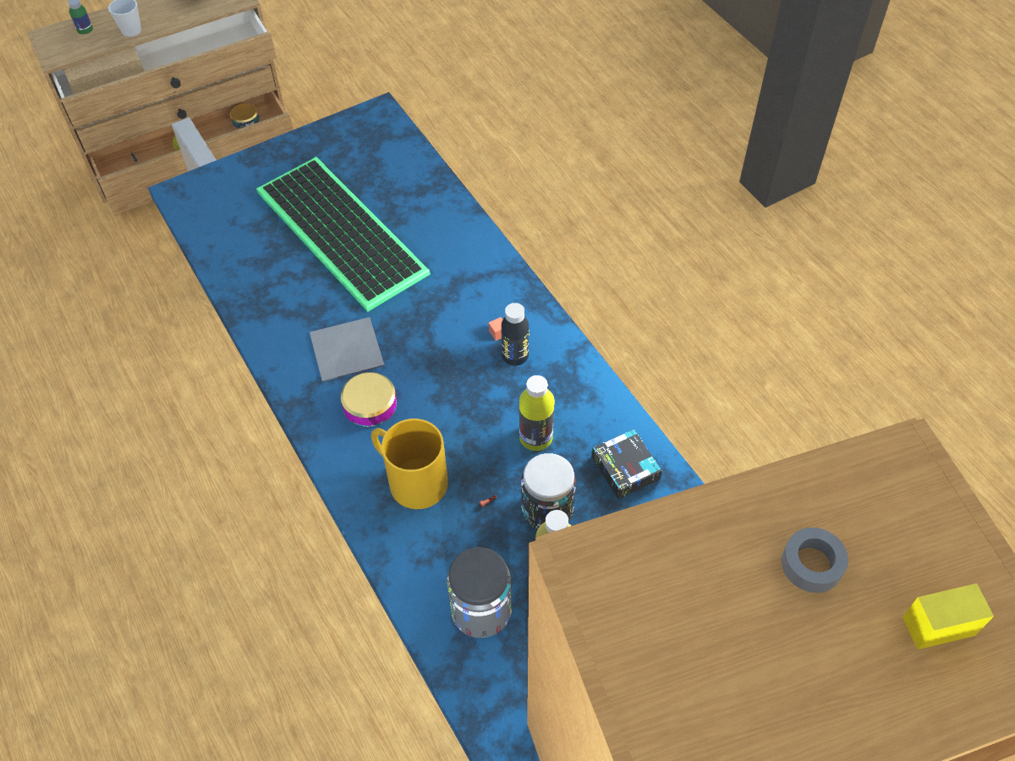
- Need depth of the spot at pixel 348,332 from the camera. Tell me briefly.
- About 1.76 m.
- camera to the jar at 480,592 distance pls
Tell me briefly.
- Maybe 1.37 m.
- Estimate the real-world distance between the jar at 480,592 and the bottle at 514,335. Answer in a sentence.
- They're about 0.45 m apart.
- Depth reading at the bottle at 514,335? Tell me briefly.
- About 1.66 m from the camera.
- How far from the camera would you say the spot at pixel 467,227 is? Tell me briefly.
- Roughly 1.90 m from the viewpoint.
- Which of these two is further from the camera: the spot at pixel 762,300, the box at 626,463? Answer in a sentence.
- The spot at pixel 762,300 is the farther one.
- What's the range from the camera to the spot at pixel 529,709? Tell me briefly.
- Around 1.32 m.
